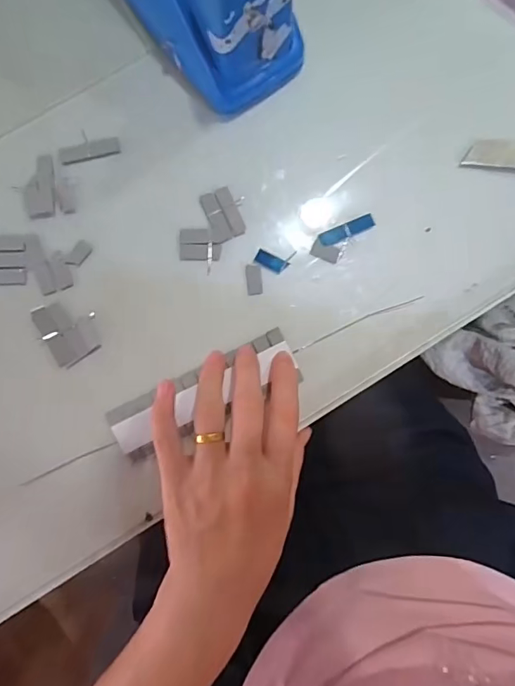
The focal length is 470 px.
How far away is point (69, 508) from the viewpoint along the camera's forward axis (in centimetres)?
31.4

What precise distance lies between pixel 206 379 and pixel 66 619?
0.835 meters

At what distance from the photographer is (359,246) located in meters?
0.308

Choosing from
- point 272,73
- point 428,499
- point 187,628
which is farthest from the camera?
point 428,499

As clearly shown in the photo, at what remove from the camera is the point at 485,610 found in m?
0.341

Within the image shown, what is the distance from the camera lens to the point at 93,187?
1.001 ft

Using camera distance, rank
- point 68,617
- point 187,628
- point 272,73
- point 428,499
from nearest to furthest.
point 187,628, point 272,73, point 428,499, point 68,617

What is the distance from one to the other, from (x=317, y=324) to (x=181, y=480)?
0.422ft

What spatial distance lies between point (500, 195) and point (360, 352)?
0.145 metres

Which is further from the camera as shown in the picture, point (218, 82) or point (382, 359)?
point (382, 359)

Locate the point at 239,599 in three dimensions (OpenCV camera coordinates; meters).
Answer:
(-0.010, 0.143, 0.269)

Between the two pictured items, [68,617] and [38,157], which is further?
[68,617]

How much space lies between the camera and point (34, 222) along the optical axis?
0.307m

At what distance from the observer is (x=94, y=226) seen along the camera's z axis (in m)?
0.306

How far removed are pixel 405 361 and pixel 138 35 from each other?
0.929 feet

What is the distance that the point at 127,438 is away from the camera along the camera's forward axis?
30.6 centimetres

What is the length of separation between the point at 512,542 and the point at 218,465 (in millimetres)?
322

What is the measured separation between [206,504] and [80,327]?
0.139 m

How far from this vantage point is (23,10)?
301mm

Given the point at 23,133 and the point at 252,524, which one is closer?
the point at 252,524

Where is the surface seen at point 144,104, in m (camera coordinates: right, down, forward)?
(-0.076, -0.160, 0.307)

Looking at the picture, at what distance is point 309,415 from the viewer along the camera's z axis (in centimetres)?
31.5

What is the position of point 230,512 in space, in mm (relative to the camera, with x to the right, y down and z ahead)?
(-14, 92, 258)
